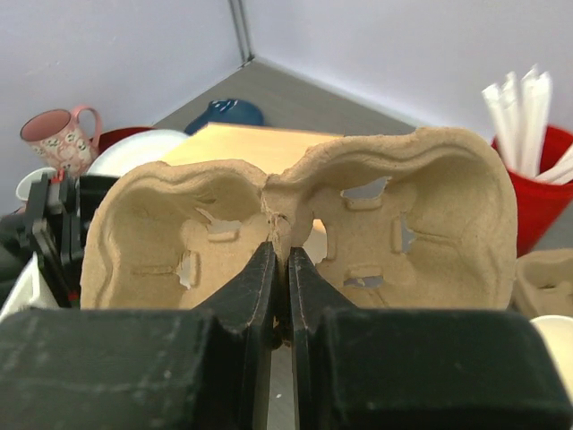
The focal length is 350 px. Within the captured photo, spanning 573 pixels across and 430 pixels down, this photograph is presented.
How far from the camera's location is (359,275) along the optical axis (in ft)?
0.561

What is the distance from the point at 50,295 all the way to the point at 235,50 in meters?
0.855

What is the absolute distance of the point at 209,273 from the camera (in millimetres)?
188

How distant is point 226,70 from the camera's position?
923 mm

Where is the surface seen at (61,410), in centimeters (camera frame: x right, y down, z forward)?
(-1.9, 1.6, 2.9)

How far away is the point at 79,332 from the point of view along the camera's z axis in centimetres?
3.3

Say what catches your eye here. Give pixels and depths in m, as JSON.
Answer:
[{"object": "pulp cup carrier", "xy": [179, 233], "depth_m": 0.191}]

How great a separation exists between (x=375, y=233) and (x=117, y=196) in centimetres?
12.4

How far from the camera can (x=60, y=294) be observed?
208 mm

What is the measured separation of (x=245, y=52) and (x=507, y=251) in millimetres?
915

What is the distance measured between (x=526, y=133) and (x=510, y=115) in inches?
1.19

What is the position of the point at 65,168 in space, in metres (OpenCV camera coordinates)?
(-0.400, -0.082, 0.625)

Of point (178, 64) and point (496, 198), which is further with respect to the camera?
point (178, 64)

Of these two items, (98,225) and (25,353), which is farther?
(98,225)

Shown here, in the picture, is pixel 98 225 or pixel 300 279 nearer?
pixel 300 279

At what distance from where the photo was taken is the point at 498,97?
1.289 feet

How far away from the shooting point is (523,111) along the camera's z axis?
1.301 ft

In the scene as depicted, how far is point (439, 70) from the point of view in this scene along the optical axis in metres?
0.604
